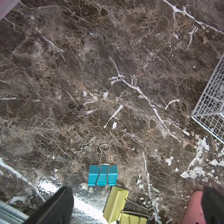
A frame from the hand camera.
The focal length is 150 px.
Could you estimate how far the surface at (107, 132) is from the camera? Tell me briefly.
Maybe 30.5 cm.
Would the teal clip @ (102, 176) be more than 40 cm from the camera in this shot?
nope
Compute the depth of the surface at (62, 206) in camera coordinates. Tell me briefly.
Close to 8.6 cm.
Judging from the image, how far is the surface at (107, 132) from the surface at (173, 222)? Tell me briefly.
About 21.6 cm, straight-line.
